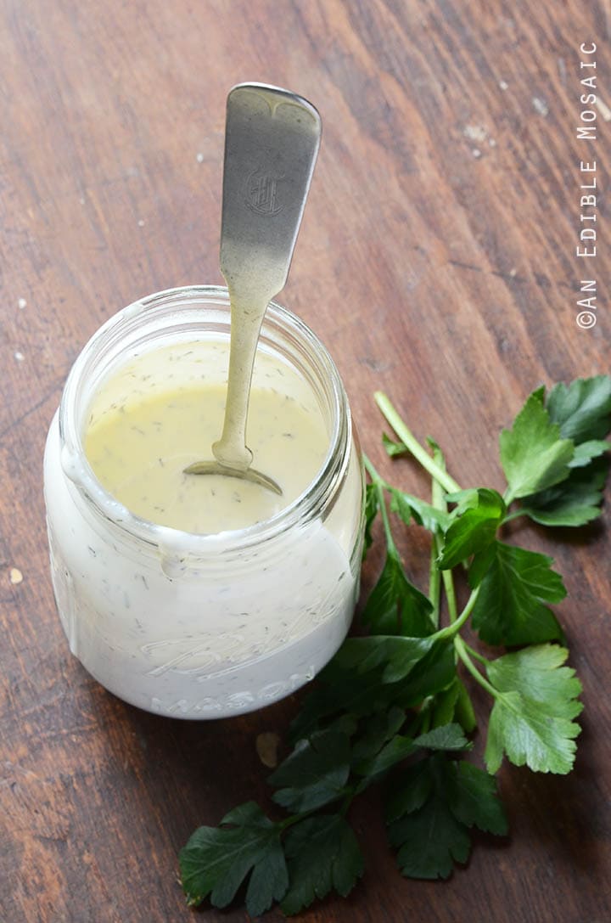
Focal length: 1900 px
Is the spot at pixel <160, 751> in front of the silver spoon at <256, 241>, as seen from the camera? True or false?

False.

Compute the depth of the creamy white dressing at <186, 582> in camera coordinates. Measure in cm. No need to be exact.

Approximately 46 cm.

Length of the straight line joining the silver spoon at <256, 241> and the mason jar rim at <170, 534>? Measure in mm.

Approximately 74 mm.

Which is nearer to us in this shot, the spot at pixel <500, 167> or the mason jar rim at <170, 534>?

The mason jar rim at <170, 534>.

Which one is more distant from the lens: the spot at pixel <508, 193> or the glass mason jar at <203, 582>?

The spot at pixel <508, 193>.

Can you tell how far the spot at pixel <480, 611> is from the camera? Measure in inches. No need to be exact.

Approximately 21 in.

